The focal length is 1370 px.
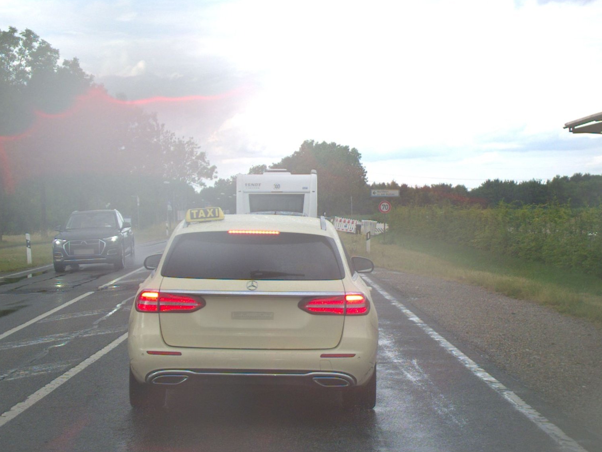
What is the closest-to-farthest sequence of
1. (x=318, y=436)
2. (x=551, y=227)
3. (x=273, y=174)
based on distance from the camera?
1. (x=318, y=436)
2. (x=273, y=174)
3. (x=551, y=227)

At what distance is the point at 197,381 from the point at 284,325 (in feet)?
2.28

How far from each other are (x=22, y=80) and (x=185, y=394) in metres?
64.0

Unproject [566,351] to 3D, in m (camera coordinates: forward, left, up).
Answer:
(16.24, -3.15, -1.48)

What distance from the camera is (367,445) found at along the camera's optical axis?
8923 mm

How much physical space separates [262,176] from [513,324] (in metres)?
19.4

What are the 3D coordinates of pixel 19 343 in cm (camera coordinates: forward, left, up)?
(1589, 327, -136)

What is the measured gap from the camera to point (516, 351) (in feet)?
52.4

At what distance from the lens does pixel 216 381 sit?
908cm

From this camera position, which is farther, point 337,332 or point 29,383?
point 29,383

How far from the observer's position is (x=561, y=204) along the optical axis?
3925 centimetres

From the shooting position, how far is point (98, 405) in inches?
422

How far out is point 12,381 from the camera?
1179 cm

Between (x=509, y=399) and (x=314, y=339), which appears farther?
(x=509, y=399)

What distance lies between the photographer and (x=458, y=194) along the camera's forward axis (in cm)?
6724

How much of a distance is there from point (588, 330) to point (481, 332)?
204 centimetres

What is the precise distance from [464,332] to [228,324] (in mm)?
9090

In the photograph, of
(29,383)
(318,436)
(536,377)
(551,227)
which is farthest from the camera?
(551,227)

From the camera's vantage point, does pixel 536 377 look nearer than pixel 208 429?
No

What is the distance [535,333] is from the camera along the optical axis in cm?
1798

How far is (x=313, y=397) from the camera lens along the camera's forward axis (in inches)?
360

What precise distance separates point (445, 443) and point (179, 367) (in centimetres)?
184

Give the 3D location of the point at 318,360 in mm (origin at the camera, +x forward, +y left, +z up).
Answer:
(9168, -118, -894)
